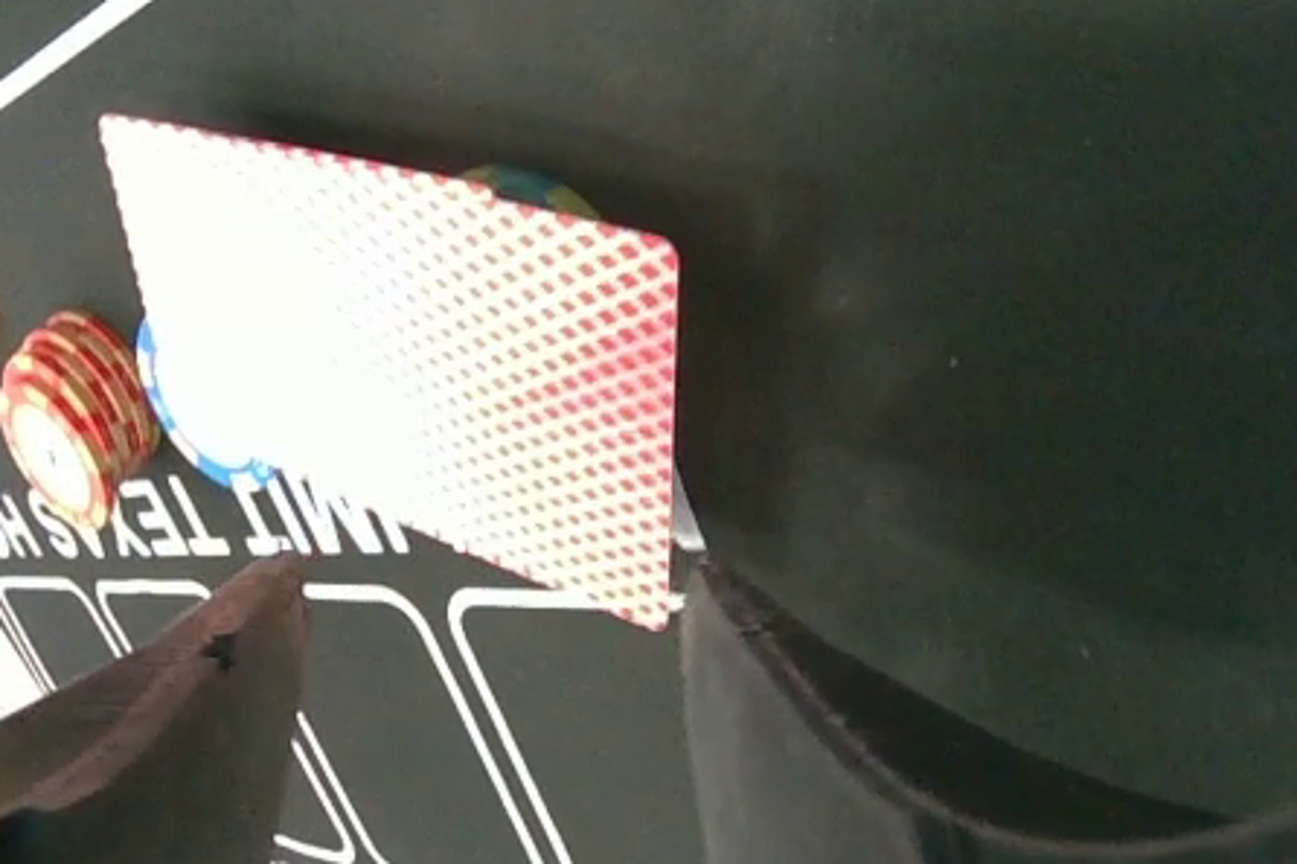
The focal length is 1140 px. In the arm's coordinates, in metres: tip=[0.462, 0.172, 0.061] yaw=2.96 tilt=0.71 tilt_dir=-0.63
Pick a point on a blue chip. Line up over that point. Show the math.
Blue chip: pixel (231, 466)
Where the gripper would land: (597, 496)
Gap right in the picture ≈ -0.084 m
Gap up in the picture ≈ -0.031 m (as if seen from straight overhead; perspective puts the point's pixel above the landing spot)
Picture right, in the arm's axes = (cos(yaw), sin(yaw)) = (cos(2.96), sin(2.96)) = (-0.984, 0.181)
Picture up, in the arm's axes = (-sin(yaw), cos(yaw)) = (-0.181, -0.984)
Move = gap right * picture right + gap up * picture up = -0.084 * (-0.984, 0.181) + (-0.031) * (-0.181, -0.984) = (0.088, 0.015) m
Target = tip + move = (0.462, 0.172) + (0.088, 0.015) = (0.550, 0.187) m
Distance to move = sqrt(0.088^2 + 0.015^2) = 0.089 m
Lined up to begin with (within 0.02 m)? 0.089 >= 0.02, so no
